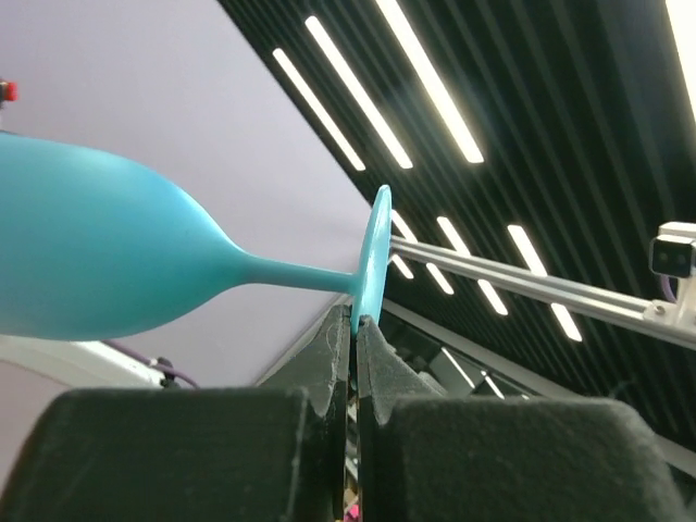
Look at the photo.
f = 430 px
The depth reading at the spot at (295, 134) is 0.85 metres.
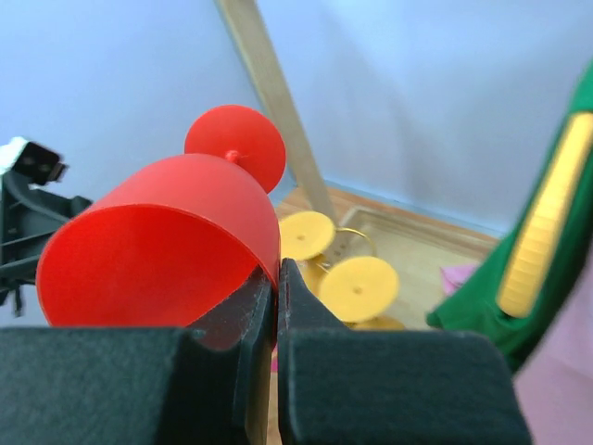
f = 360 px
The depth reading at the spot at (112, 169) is 0.76 metres.
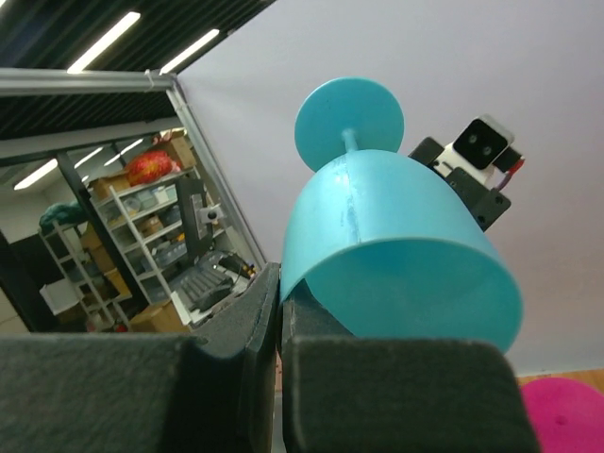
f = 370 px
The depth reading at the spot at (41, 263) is 3.93 metres.
